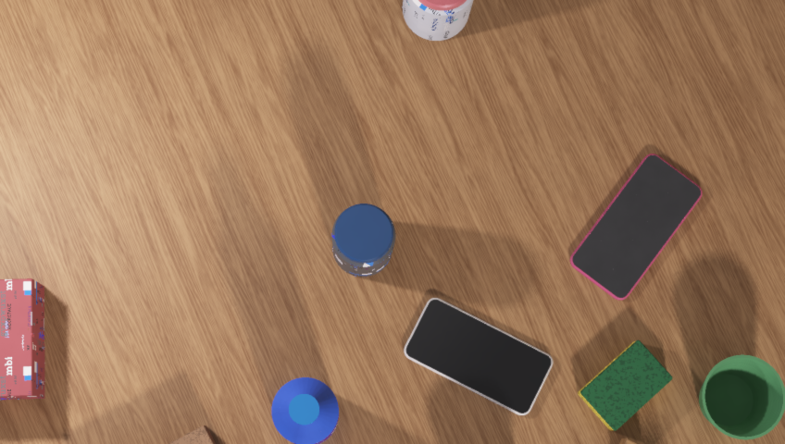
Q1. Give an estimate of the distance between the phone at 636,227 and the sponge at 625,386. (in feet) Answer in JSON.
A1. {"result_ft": 0.6}

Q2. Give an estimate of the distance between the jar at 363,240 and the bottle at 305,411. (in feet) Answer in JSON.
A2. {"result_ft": 0.6}

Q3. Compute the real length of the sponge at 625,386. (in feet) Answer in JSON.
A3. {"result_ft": 0.3}

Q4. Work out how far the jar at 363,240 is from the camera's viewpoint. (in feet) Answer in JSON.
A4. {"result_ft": 5.4}

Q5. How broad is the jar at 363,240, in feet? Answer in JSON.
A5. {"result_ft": 0.2}

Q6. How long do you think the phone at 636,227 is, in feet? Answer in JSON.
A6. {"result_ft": 0.5}

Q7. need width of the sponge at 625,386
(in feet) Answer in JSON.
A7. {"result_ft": 0.2}

